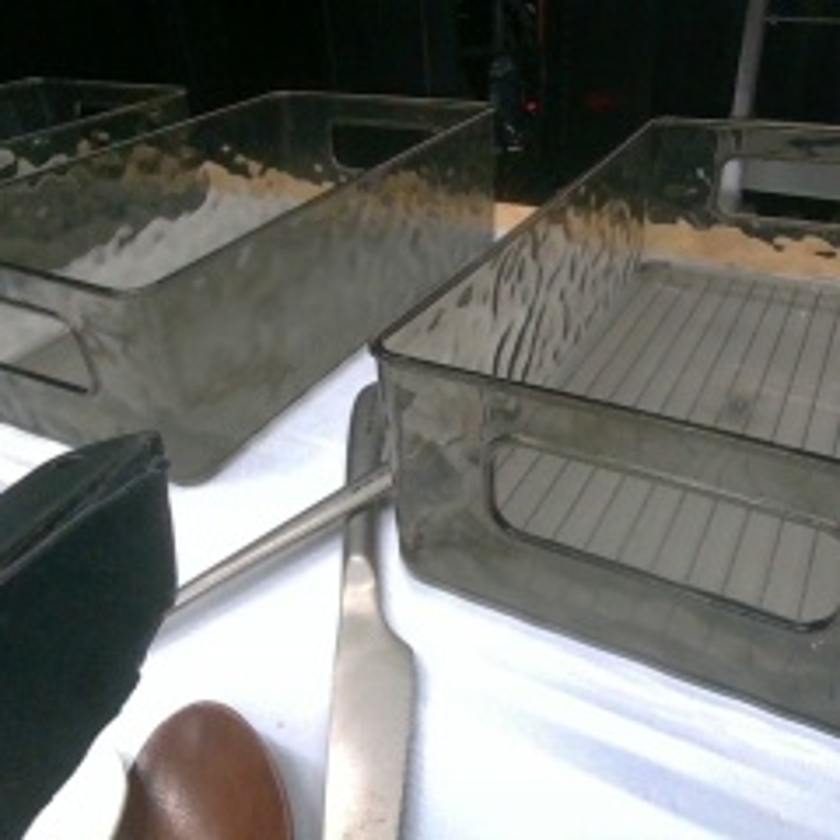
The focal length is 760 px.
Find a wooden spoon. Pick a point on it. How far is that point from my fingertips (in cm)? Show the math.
Where the fingertips would meet: at (524, 463), depth: about 11.2 cm
Wooden spoon: at (201, 782), depth: about 16.0 cm
Ahead = object depth - fingertip depth = 16.0 - 11.2 = 4.8 cm
Right of the fingertips: about -6.4 cm
Down from the fingertips: about 7.0 cm
Distance = sqrt(ahead^2 + right^2 + down^2) = sqrt(4.8^2 + (-6.4)^2 + 7.0^2) = 10.6 cm
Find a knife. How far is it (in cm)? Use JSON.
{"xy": [369, 684], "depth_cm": 19.4}
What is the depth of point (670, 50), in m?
1.632
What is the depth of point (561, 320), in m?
0.311
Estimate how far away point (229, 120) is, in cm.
44.0
